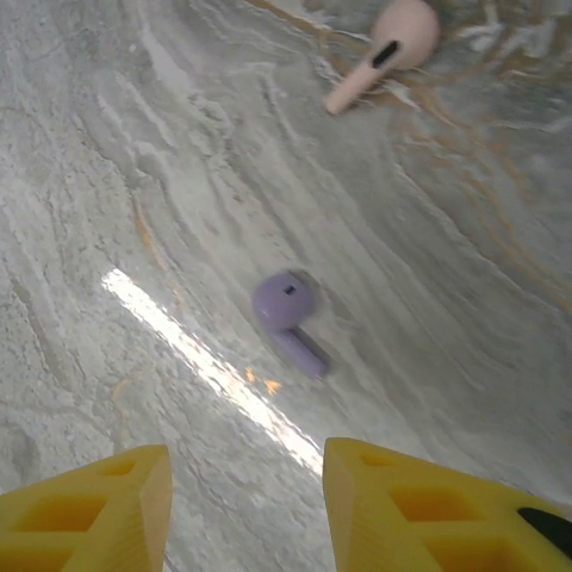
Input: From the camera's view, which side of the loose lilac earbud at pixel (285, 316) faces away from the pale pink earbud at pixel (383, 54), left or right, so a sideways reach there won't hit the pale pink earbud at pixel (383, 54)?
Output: Left.
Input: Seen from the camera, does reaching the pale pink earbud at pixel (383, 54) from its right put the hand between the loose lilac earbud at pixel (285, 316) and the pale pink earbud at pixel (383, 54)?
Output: No.
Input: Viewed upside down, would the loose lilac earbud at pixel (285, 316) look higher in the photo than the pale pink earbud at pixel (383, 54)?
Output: Yes.
